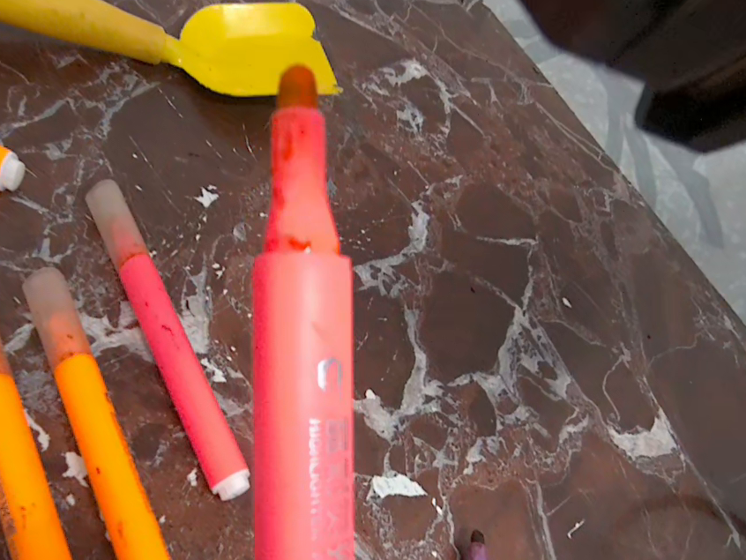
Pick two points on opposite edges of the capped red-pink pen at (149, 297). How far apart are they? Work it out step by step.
Real size ≈ 13.6 cm
Opposite edges: (99, 182), (236, 495)
Size in the image = sqrt((236 - 99)^2 + (495 - 182)^2) = 342 px
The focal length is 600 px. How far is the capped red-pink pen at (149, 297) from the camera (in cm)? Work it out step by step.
Depth = focal length * real size / size in the image = 600 * 13.6 / 342 = 23.9 cm
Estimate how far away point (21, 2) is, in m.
0.264
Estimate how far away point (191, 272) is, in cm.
26.8
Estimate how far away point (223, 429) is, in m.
0.225
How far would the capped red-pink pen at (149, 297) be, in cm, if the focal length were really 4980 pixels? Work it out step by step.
Depth = focal length * real size / size in the image = 4980 * 13.6 / 342 = 198.0 cm
